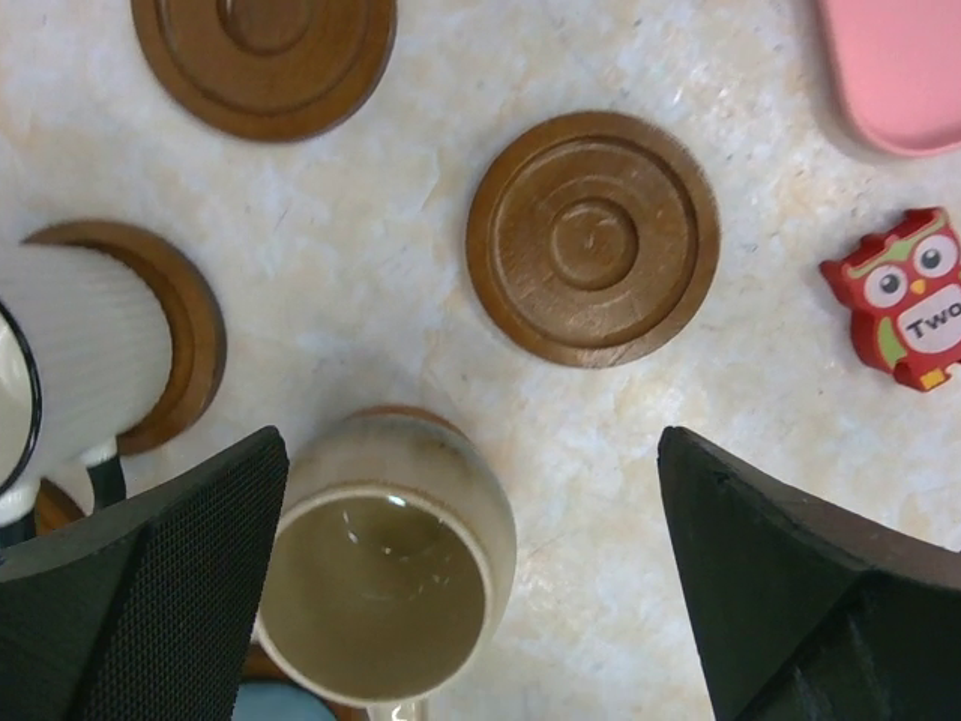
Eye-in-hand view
If a grayscale depth render shows close things white and distant things black, which would be blacker, the beige cup at [392, 556] or the white ribbed cup at [3, 329]?
[1] the beige cup
[2] the white ribbed cup
1
If someone denied that the white ribbed cup at [3, 329] is farther from the camera than the beige cup at [392, 556], would they be wrong or right?
[1] right
[2] wrong
1
If objects were handed over in order from the top of the image to the bottom, which of the beige cup at [392, 556] or the white ribbed cup at [3, 329] would be handed over last?
[1] the beige cup
[2] the white ribbed cup
1
Tap the white ribbed cup at [3, 329] on its side farthest from the beige cup at [392, 556]. Does it scoot left or right as the camera sees it?
[1] right
[2] left
1
If paint floods the photo upward from the bottom, does the beige cup at [392, 556] stay clear of it longer than the white ribbed cup at [3, 329]?
[1] yes
[2] no
2
